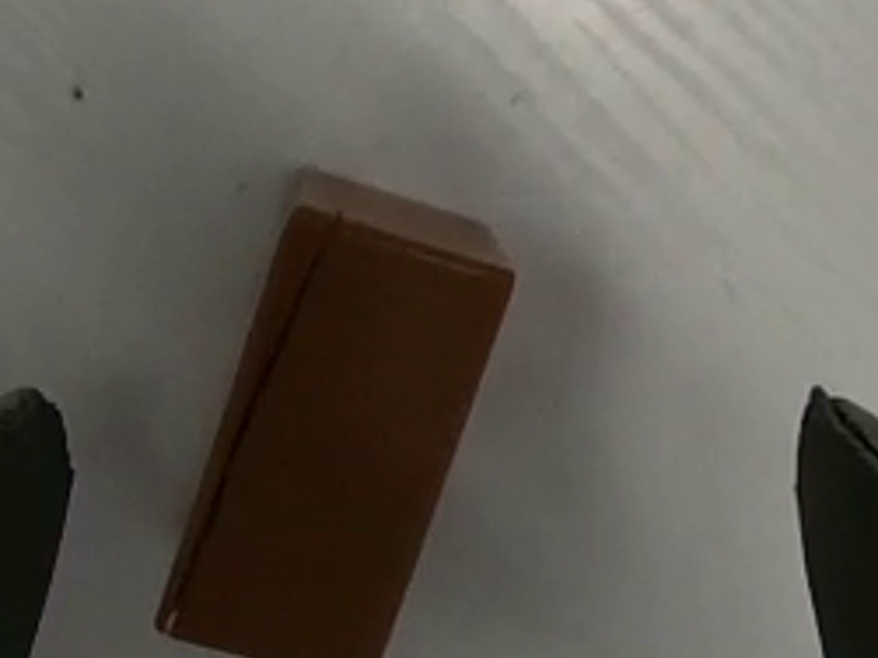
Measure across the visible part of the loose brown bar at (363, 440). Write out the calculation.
Physical size ≈ 2.9 cm
Opposite edges: (224, 397), (448, 467)
Size in pixels = √((448 − 224)² + (467 − 397)²) = 235 px
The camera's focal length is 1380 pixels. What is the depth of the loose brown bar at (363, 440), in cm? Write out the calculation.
Distance = focal length × physical size ÷ size in pixels = 1380 × 2.9 ÷ 235 = 17.0 cm
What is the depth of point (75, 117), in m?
0.187
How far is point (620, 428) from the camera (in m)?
0.209
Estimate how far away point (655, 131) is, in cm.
19.8
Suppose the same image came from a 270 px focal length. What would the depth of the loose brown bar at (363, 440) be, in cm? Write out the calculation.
Distance = focal length × physical size ÷ size in pixels = 270 × 2.9 ÷ 235 = 3.3 cm
